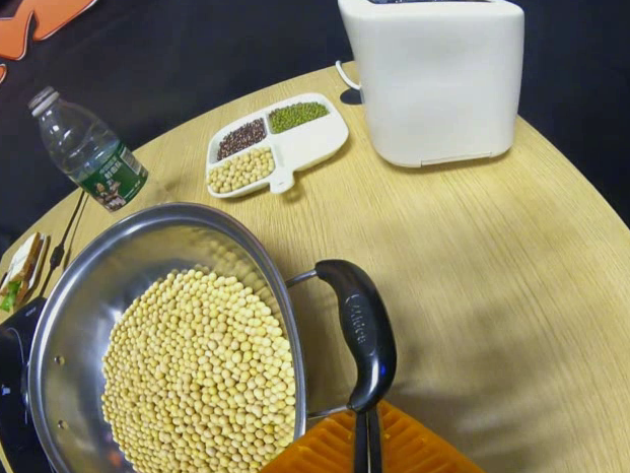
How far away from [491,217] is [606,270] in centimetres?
8.1

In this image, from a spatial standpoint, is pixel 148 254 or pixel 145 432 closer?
pixel 145 432

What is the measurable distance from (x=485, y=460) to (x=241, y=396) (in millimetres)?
135

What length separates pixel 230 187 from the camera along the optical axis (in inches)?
10.40

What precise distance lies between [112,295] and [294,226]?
0.17m

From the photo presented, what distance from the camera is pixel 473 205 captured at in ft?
0.64

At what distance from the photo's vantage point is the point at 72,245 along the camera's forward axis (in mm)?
370

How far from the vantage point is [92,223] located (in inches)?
14.88

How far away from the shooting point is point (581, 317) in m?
0.13

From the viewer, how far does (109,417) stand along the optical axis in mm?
189

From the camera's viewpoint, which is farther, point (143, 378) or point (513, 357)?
point (143, 378)

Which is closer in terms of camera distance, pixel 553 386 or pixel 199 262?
pixel 553 386

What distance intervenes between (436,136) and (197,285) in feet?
0.66

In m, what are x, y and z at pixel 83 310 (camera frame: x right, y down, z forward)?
(-0.198, 0.059, 0.226)

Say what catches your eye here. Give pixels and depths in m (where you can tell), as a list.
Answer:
- water bottle (87, 153)
- black induction cooktop (2, 389)
- white toaster (435, 74): 0.170 m
- steel pot (65, 338)

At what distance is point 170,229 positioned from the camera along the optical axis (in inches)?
8.52

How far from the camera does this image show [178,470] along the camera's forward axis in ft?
0.47

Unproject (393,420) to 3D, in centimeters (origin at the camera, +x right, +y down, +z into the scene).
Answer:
(2.7, 7.4, 10.1)
